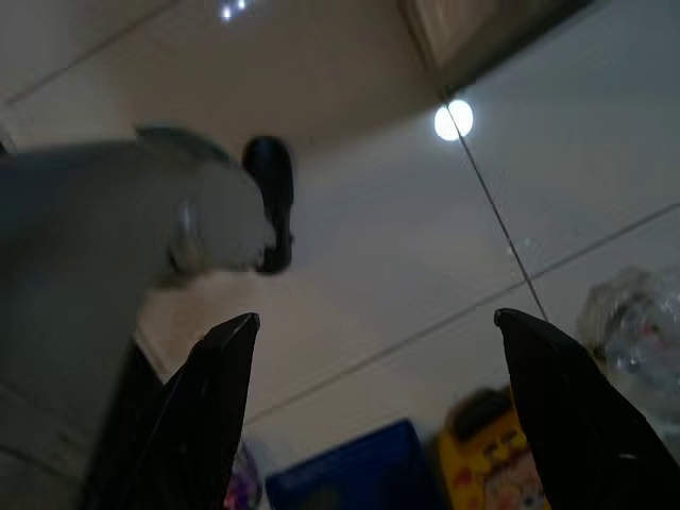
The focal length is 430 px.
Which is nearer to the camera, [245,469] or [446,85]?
[446,85]

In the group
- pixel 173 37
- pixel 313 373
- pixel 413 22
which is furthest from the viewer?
pixel 313 373

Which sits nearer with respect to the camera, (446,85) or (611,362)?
(446,85)

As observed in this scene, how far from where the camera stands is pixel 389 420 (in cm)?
68.9

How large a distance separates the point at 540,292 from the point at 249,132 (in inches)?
19.30

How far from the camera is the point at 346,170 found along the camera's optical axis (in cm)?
61.9

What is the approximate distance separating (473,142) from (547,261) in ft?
0.692

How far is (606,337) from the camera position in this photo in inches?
25.37

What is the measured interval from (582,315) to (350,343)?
35.7 centimetres

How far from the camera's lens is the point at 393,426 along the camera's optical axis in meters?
0.692

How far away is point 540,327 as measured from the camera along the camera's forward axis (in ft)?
0.304

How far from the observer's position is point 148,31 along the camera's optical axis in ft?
1.880

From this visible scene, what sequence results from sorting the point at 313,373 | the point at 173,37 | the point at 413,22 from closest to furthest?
1. the point at 413,22
2. the point at 173,37
3. the point at 313,373

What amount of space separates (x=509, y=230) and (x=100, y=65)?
24.39 inches

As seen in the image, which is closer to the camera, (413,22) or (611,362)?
(413,22)

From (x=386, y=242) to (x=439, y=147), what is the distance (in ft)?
0.515

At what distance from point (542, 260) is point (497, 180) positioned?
0.140 metres

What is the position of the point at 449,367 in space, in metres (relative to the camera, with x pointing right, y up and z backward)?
(0.171, -0.183, -0.672)

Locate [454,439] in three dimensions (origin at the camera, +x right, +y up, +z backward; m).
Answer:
(0.175, -0.291, -0.660)

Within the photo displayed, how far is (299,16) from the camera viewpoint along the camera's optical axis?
57.2 centimetres

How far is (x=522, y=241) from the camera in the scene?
638 mm

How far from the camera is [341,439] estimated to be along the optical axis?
2.278 feet

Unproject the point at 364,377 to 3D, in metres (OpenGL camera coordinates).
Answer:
(0.039, -0.201, -0.677)
